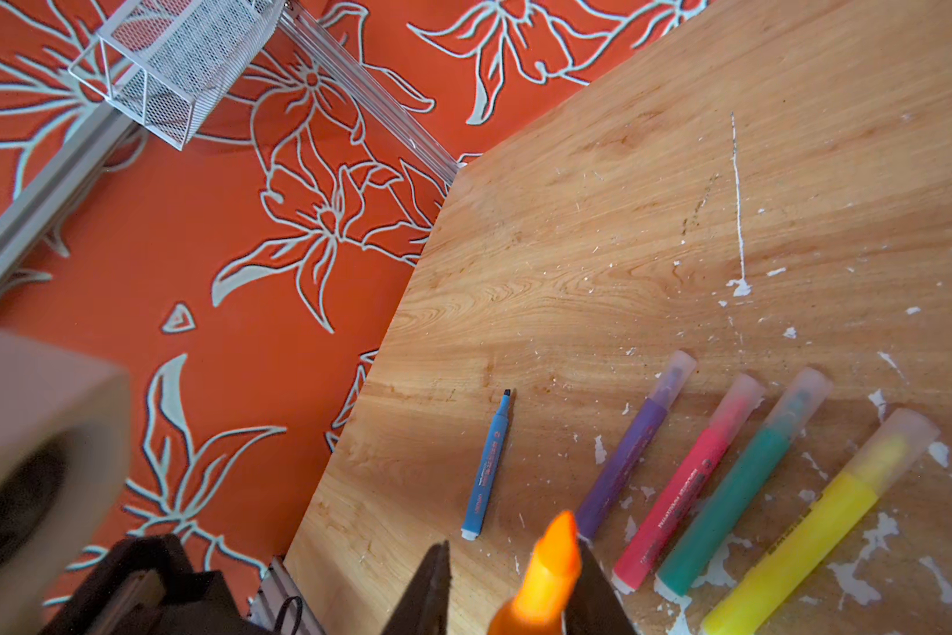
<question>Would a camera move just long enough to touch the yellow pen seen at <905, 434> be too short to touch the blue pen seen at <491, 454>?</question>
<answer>yes</answer>
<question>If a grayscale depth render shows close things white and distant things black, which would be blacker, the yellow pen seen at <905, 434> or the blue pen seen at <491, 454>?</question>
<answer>the blue pen</answer>
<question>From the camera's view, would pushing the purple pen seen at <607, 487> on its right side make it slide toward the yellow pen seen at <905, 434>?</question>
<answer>no</answer>
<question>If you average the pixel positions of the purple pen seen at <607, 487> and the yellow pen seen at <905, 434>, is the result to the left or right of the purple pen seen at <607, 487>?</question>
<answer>right</answer>
